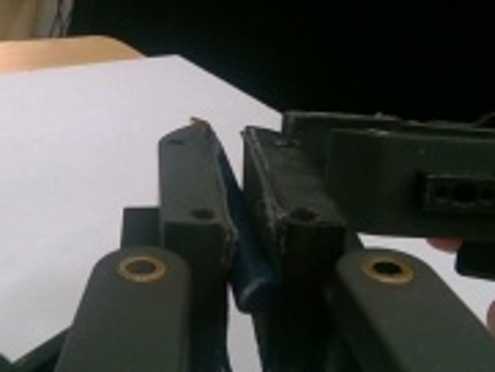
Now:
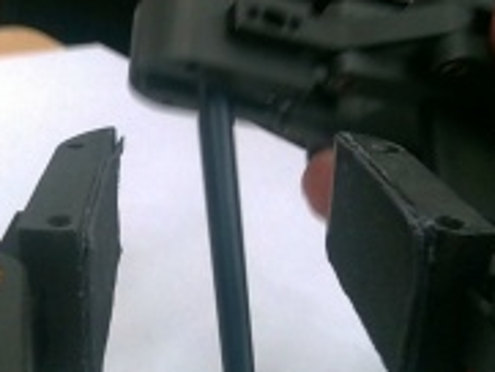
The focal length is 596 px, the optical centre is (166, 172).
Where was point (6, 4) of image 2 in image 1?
[83, 6]
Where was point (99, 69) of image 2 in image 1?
[179, 78]
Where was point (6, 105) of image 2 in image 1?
[94, 110]
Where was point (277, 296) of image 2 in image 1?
hidden
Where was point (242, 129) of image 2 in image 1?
hidden
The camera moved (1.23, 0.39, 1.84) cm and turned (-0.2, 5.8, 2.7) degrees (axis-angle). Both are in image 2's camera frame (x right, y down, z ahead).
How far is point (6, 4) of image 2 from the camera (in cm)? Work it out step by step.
In image 1: (83, 6)
Lens distortion: small
Without the rotation = (83, 6) rotated by (0.2, -5.8, -2.7) degrees = (12, 6)
Parallax in x = 12 - 6 = 6 px, too small to triangulate
Depth ≈ 151.4 cm
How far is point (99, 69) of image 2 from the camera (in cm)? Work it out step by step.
In image 1: (179, 78)
Lens distortion: small
Without the rotation = (179, 78) rotated by (0.2, -5.8, -2.7) degrees = (114, 76)
Parallax in x = 114 - 99 = 15 px
Pixels from centre = 114 - 166 = -52 px
Depth = (focal length × move right - pixels from centre × move ahead) / parallax = (596 × 1.23 - (-52) × 1.84) / 15 = (733.08 - (-95.68)) / 15 = 828.76 / 15 = 55.3 cm
